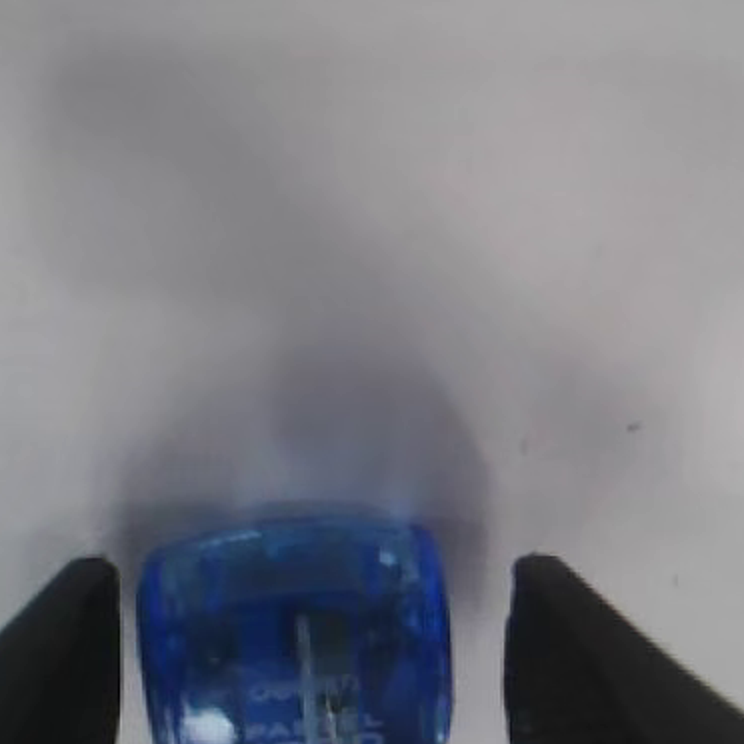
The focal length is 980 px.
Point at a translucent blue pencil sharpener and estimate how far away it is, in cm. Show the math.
Location: (291, 633)
Edges: (146, 697), (451, 673)
Apparent size = sqrt((451 - 146)^2 + (697 - 673)^2) = 306 px
Actual size: about 3.5 cm
Distance = focal length * actual size / apparent size = 980 * 3.5 / 306 = 11.2 cm
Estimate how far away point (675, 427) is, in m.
0.122
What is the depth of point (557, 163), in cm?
11.0
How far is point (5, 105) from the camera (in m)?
0.105
